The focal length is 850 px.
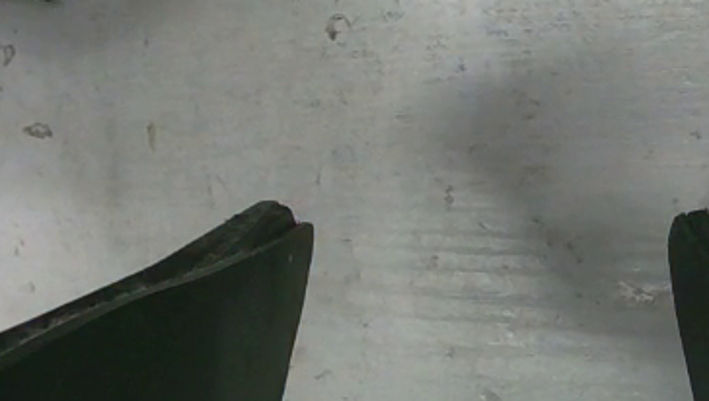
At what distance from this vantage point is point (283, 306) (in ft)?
0.47

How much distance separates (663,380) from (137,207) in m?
0.14

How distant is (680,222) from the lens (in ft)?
0.46

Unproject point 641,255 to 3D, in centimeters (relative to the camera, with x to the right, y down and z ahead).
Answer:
(5.5, 1.1, 15.9)

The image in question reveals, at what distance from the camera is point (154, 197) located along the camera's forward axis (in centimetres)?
22.8

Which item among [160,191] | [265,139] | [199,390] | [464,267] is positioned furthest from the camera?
[160,191]

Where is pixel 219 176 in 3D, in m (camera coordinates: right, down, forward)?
(-0.032, -0.006, 0.215)

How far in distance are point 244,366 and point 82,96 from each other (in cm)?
13.7

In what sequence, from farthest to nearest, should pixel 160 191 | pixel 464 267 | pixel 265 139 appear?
pixel 160 191 > pixel 265 139 > pixel 464 267

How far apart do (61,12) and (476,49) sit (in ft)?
0.40

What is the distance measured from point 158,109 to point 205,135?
0.02 m

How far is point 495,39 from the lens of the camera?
0.17m

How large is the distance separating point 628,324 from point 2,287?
186 millimetres

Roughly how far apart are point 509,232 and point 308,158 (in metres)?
0.05

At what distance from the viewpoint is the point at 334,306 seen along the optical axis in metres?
0.20

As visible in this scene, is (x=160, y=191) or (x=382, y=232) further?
(x=160, y=191)

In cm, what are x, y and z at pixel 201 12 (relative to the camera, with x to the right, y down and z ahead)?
(-3.6, -4.5, 20.9)

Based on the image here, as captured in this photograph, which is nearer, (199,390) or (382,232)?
(199,390)

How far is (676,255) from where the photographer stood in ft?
0.47

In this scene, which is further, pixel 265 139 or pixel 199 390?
pixel 265 139

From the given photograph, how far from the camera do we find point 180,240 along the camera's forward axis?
22.6 centimetres

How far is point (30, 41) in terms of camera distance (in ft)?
0.80

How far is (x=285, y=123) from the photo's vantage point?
7.91 inches
